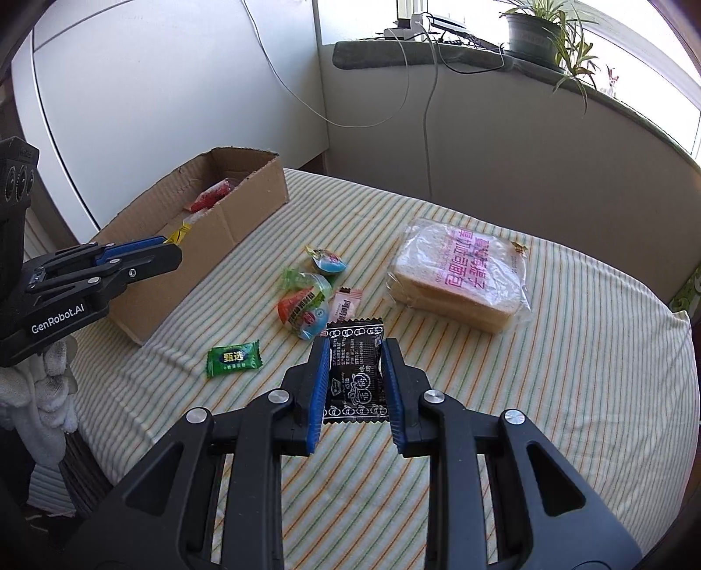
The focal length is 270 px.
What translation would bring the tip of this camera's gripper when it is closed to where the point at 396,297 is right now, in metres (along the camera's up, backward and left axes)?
(0.021, -0.077, -0.033)

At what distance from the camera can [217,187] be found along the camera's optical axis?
23.6cm

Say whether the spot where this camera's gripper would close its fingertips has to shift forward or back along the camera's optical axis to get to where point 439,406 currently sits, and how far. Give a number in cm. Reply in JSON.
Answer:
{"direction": "back", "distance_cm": 6.0}

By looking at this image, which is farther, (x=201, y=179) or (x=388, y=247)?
(x=201, y=179)

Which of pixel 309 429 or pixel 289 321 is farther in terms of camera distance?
pixel 289 321

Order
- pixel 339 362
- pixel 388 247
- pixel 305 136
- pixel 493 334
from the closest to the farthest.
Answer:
pixel 339 362 → pixel 493 334 → pixel 388 247 → pixel 305 136

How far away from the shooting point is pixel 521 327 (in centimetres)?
18.8

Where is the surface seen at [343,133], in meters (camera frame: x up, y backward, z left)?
(0.389, -0.660, 0.023)

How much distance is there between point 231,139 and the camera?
44.7cm

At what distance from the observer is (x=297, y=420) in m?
0.069

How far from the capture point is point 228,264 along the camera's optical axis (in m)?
0.258

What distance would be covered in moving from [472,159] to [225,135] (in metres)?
0.523

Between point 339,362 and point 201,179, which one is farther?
point 201,179

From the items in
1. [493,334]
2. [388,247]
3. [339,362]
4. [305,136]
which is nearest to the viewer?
[339,362]

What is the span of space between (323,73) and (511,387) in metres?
0.743

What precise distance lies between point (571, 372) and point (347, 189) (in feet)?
1.027

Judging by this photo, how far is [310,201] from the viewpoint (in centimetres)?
31.7

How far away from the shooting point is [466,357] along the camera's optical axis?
17.9cm

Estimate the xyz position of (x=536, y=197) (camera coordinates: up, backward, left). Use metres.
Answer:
(0.179, -0.488, -0.415)

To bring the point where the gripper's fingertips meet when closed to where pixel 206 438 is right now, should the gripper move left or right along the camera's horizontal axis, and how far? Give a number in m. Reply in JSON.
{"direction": "left", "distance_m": 0.040}

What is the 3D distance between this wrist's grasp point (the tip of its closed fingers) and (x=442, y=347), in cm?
8.9

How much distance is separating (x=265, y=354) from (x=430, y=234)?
0.536ft

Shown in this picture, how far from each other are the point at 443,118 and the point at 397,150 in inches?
6.06

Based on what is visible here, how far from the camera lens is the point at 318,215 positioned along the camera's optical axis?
29.5 centimetres

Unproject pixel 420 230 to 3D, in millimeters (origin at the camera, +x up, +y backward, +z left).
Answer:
(39, -223, -58)

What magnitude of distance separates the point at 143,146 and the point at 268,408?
1.484 ft

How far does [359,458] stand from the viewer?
13.9 centimetres
